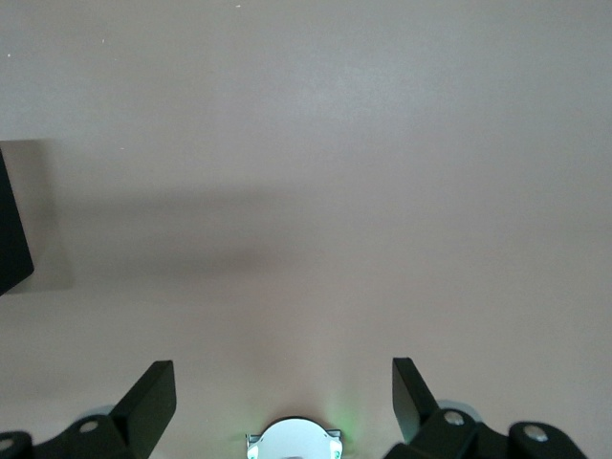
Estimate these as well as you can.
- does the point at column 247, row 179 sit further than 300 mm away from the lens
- Yes.
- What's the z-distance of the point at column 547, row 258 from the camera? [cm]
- From the lens, the point at column 547, row 258 is about 65.8 cm away.
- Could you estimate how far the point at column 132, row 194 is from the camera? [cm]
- The point at column 132, row 194 lies at roughly 59.9 cm from the camera.
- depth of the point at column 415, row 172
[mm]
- The point at column 415, row 172 appears at a camera distance of 609 mm.
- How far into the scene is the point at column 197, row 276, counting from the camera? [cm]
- From where the picture was taken, the point at column 197, row 276 is about 64.0 cm away.
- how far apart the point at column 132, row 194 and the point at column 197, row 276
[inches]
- Going straight from the point at column 132, row 194 to the point at column 197, row 276 covers 6.8 in.
